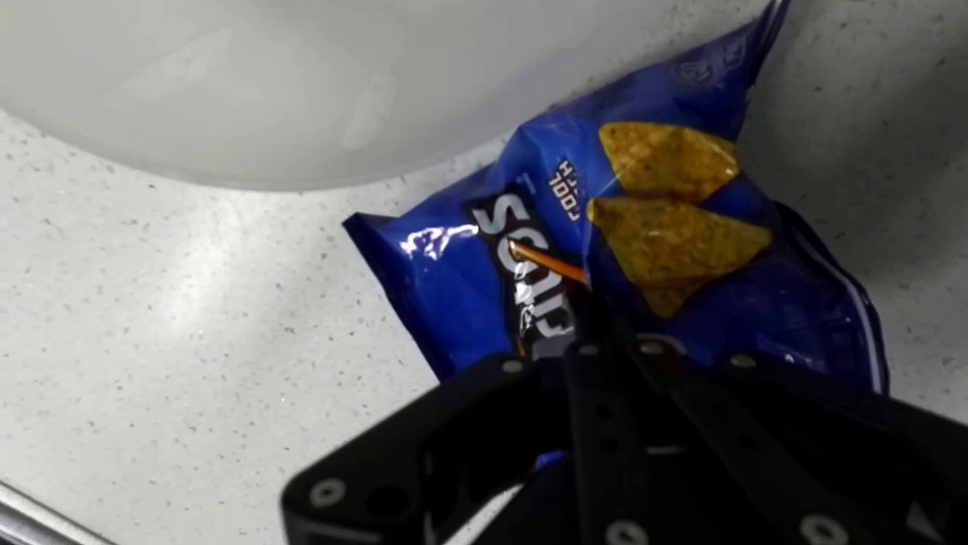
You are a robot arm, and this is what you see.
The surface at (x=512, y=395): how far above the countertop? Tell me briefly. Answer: Relative to the countertop, the height of the surface at (x=512, y=395) is 0.100 m.
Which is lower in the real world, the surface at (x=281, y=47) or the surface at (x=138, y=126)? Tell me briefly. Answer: The one that's lower is the surface at (x=281, y=47).
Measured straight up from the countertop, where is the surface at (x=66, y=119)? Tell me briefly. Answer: Relative to the countertop, the height of the surface at (x=66, y=119) is 0.085 m.
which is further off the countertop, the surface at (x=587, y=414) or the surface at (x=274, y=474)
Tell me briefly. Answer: Of the surface at (x=587, y=414) and the surface at (x=274, y=474), the surface at (x=587, y=414) is higher.
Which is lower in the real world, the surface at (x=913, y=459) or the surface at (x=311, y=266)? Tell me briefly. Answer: Of the surface at (x=913, y=459) and the surface at (x=311, y=266), the surface at (x=311, y=266) is lower.
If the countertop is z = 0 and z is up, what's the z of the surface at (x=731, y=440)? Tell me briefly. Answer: The surface at (x=731, y=440) is 0.122 m above the countertop.
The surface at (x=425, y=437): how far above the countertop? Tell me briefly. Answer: The surface at (x=425, y=437) is 0.118 m above the countertop.
